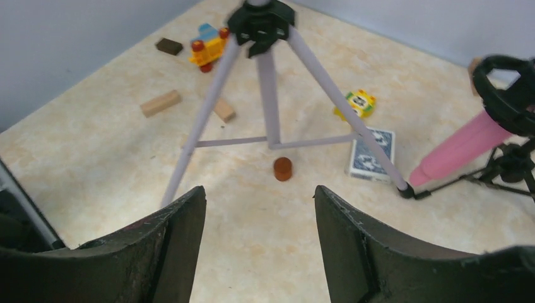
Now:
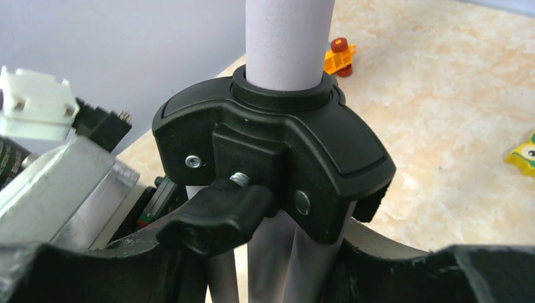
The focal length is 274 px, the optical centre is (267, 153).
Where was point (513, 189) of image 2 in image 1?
[337, 129]
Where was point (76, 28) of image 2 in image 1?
out of view
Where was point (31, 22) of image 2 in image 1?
out of view
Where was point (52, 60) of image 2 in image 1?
out of view
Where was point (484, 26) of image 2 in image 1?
[326, 28]
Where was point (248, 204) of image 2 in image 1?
on the gripper
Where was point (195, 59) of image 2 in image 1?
[92, 40]
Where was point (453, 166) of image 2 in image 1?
[304, 119]
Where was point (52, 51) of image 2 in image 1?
out of view
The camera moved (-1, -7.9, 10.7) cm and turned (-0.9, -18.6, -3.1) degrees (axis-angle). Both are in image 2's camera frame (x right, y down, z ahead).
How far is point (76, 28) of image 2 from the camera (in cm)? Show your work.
Same point in image 1: out of view, so can't triangulate
Depth: about 45.9 cm
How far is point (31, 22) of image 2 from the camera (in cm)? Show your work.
Same point in image 1: out of view, so can't triangulate
Depth: about 42.4 cm
